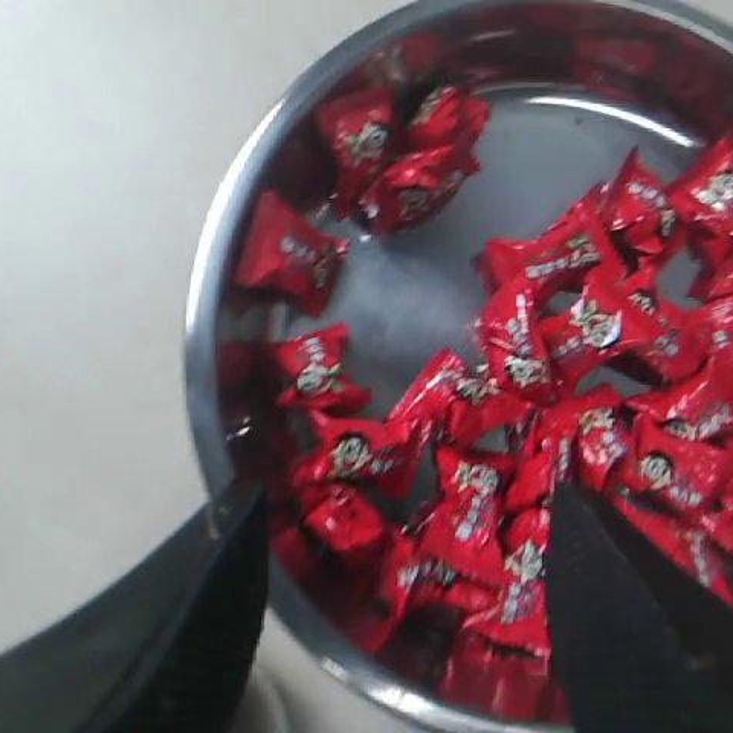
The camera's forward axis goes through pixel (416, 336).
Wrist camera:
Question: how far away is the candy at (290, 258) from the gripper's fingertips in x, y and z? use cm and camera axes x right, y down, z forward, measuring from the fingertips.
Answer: (-3.9, -5.6, 11.4)

